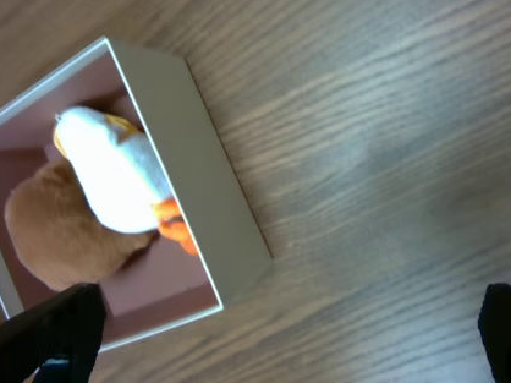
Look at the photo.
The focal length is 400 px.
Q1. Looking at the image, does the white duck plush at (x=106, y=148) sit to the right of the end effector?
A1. No.

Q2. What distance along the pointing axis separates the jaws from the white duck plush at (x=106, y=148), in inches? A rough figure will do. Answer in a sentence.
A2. The forward distance from the fingertips along the gripper's axis to the white duck plush at (x=106, y=148) is 8 inches.

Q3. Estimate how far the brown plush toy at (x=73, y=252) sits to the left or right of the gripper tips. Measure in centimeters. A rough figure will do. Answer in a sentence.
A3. The left/right displacement of the brown plush toy at (x=73, y=252) relative to the tool tip is 17 centimeters to the left.

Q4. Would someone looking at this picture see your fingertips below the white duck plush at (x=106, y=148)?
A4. Yes.

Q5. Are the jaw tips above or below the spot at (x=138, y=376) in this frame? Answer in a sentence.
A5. The jaw tips appear above the spot at (x=138, y=376) in the frame.

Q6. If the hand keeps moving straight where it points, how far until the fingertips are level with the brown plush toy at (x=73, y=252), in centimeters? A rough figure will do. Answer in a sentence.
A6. The fingertips would draw level with the brown plush toy at (x=73, y=252) after a forward move of 18 centimeters.

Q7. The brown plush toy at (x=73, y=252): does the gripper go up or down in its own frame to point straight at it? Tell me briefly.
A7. It's down in the gripper's frame.

